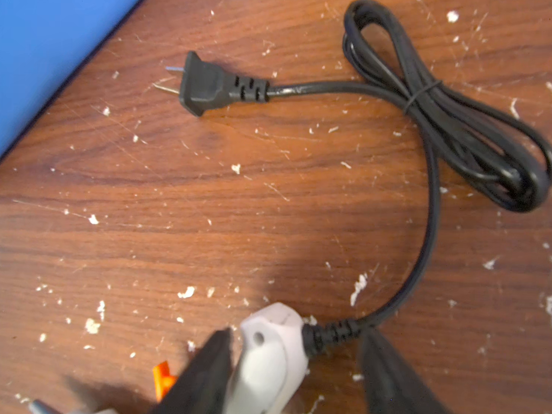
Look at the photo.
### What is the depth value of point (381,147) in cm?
11.2 centimetres

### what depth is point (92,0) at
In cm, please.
15.7 centimetres

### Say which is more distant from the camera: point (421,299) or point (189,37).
point (189,37)

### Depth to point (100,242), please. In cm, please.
15.7 centimetres

